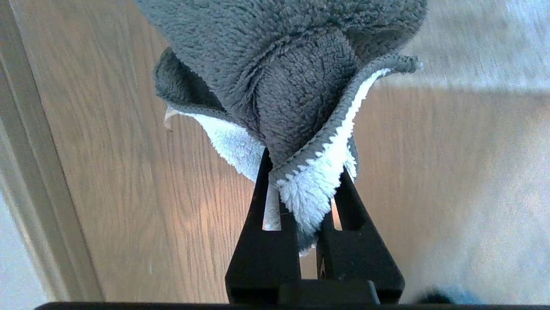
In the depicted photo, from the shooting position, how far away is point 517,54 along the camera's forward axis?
0.338 metres

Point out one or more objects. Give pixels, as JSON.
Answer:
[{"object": "fluffy grey-and-white cloth", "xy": [297, 86]}]

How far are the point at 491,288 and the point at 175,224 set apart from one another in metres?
0.602

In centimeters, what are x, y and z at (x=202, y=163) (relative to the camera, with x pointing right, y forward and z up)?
(-9.8, 38.7, -0.4)

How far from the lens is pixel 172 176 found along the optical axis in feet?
1.287

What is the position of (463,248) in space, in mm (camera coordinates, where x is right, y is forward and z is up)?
(335, 491, -154)

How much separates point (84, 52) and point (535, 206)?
0.688m

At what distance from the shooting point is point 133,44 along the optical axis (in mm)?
313

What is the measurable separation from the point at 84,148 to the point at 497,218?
638 mm

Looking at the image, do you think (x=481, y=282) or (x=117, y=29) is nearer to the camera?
(x=117, y=29)

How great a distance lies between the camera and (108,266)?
1.501 ft

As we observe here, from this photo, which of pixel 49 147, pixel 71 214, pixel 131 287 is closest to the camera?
pixel 49 147

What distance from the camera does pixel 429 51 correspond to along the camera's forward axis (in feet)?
1.086

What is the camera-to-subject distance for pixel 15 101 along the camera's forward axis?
307 millimetres

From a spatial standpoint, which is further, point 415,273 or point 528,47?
point 415,273

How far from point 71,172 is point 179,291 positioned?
0.268m

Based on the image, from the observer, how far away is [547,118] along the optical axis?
38.7cm

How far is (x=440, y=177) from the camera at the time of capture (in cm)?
42.3
